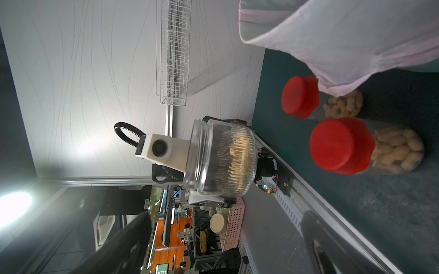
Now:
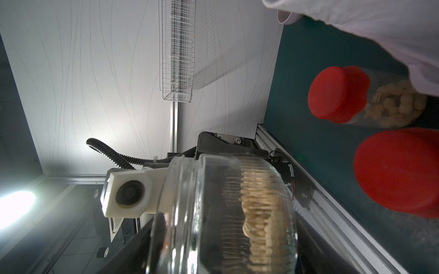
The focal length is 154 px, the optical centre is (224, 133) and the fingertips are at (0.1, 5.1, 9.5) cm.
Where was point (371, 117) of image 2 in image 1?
[330, 114]
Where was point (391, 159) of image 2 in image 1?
[329, 137]
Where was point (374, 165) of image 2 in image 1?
[320, 143]
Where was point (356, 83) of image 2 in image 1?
[311, 88]
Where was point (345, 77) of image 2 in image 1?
[304, 84]
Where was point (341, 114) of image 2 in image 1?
[303, 110]
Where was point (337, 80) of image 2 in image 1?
[299, 86]
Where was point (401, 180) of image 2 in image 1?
[333, 149]
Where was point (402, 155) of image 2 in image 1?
[334, 134]
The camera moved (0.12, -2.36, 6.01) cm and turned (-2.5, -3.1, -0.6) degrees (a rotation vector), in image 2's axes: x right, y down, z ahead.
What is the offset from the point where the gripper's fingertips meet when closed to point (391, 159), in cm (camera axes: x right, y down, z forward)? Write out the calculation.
In image 1: (329, 137)
Lens distortion: small
Without the rotation = (329, 137) rotated by (2.5, 3.1, 0.6) degrees = (342, 131)
Disparity in x = 342 - 391 = -49 px
Pixels from centre = 342 - 224 = 118 px
Depth = (focal length × move right - pixels from centre × move ahead) / disparity = (154 × 0.12 - 118 × 6.01) / (-49) = (18.48 - 709.18) / (-49) = -690.7 / (-49) = 14.1 cm
Right of the camera = (x - centre x) × depth / focal length = (391 - 224) × 14.1 / 154 = 15.3 cm
Down from the camera = (y - centre y) × depth / focal length = (159 - 133) × 14.1 / 154 = 2.4 cm
From the fingertips = (right, down, depth) - fingertips = (15.3, 2.4, 14.1) - (0.1, 5.1, 9.5) = (15.2, -2.7, 4.6) cm
Between the fingers? no
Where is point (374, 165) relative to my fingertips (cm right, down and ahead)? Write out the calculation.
In image 1: (320, 143)
Lens distortion: small
Without the rotation = (320, 143) rotated by (2.5, 3.1, 0.6) degrees = (332, 138)
Disparity in x = 332 - 374 = -42 px
Pixels from centre = 332 - 224 = 108 px
Depth = (focal length × move right - pixels from centre × move ahead) / disparity = (154 × 0.12 - 108 × 6.01) / (-42) = (18.48 - 649.08) / (-42) = -630.6 / (-42) = 15.0 cm
Right of the camera = (x - centre x) × depth / focal length = (374 - 224) × 15.0 / 154 = 14.6 cm
Down from the camera = (y - centre y) × depth / focal length = (165 - 133) × 15.0 / 154 = 3.1 cm
From the fingertips = (right, down, depth) - fingertips = (14.6, 3.1, 15.0) - (0.1, 5.1, 9.5) = (14.5, -2.0, 5.5) cm
Between the fingers? no
